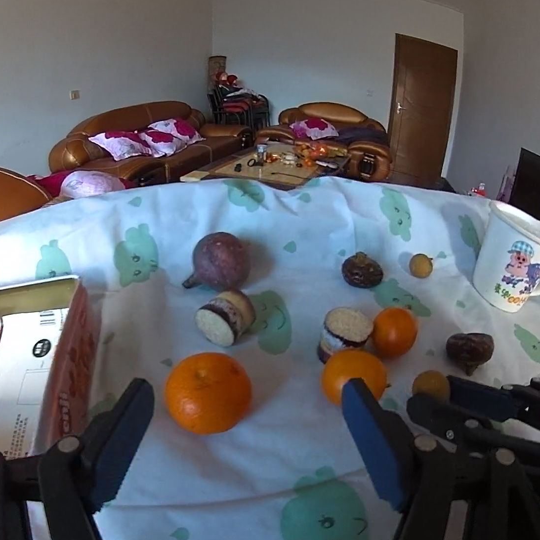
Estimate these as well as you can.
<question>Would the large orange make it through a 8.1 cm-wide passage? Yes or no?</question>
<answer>Yes.</answer>
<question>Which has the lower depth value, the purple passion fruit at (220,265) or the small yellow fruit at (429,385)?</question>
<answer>small yellow fruit</answer>
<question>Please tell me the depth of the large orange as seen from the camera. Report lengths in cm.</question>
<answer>15</answer>
